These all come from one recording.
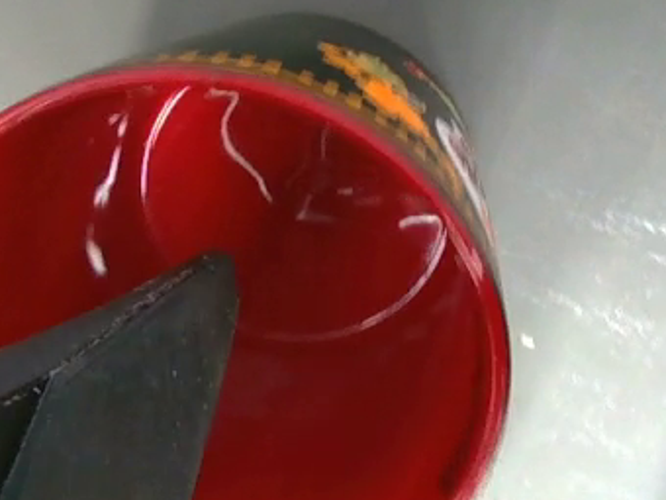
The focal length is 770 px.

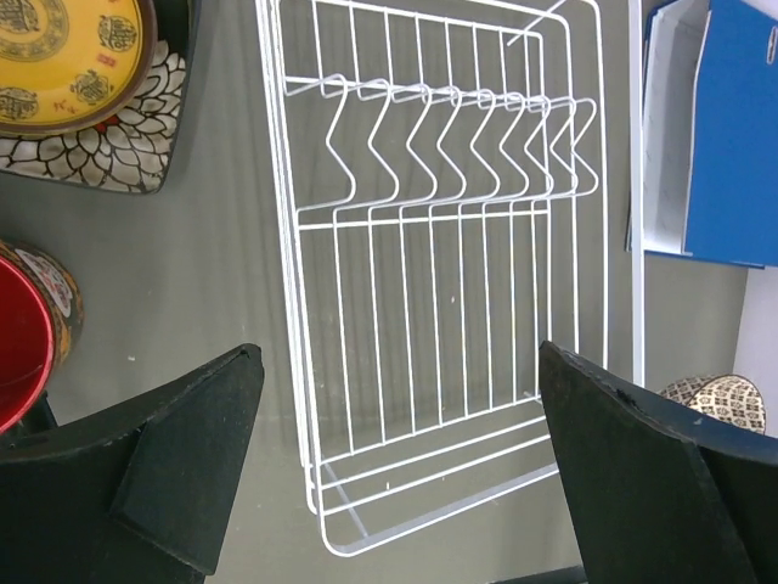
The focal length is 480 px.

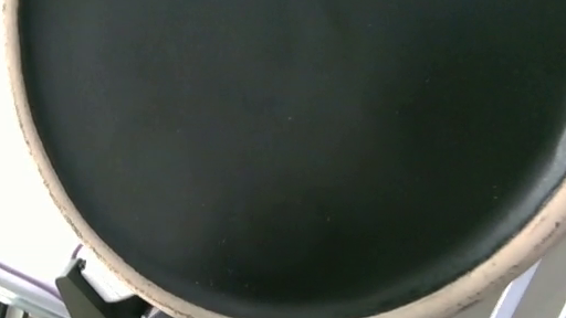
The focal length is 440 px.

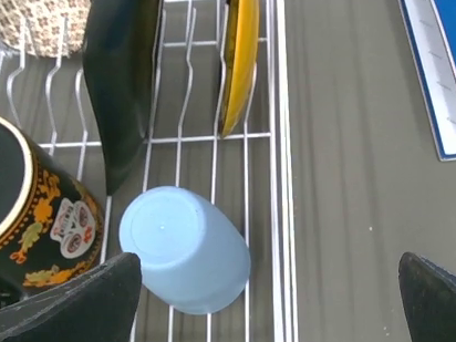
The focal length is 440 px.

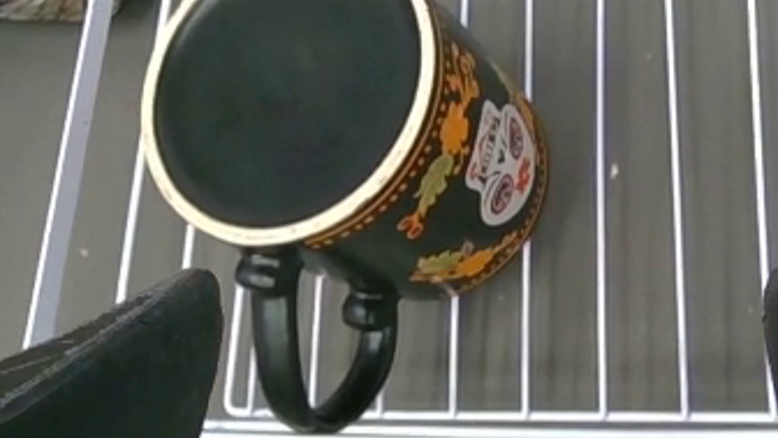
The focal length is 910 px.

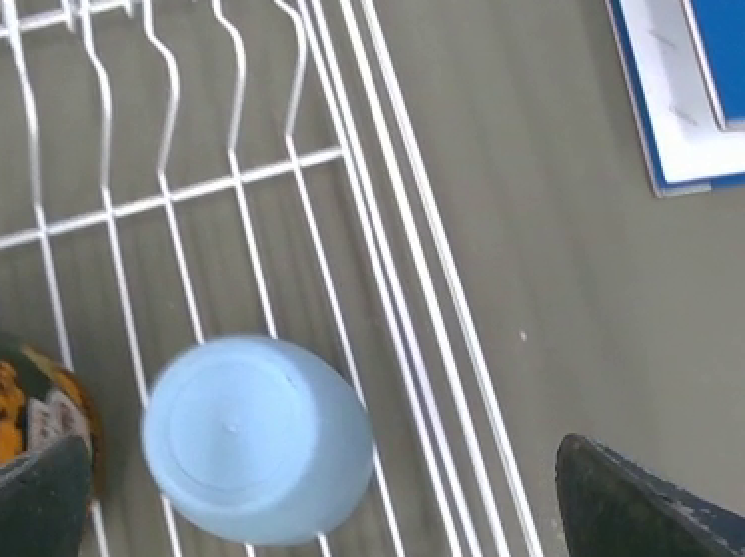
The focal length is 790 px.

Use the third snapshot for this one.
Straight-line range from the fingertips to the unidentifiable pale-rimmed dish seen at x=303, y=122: 7.6 cm.
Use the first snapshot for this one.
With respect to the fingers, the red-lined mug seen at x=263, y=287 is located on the left.
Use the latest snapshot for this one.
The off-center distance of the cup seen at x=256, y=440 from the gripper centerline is 2.0 cm left.
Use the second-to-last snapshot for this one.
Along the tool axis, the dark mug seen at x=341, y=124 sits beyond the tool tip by 9.9 cm.
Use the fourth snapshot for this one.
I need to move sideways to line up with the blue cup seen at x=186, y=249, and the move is 4.9 cm left.
